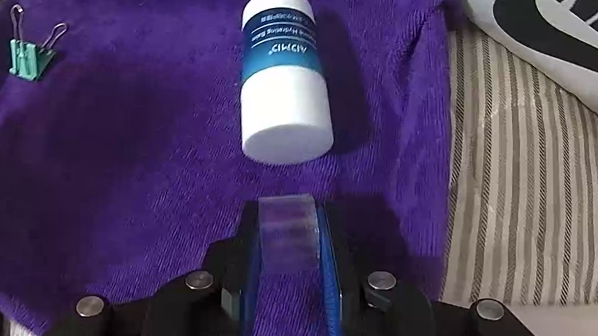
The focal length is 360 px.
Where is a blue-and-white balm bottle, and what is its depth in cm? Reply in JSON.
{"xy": [284, 95], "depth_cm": 13.2}
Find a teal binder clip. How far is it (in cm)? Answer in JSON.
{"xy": [30, 61], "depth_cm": 20.1}
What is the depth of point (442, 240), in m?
0.103
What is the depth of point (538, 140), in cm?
14.9
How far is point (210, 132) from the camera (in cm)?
16.8
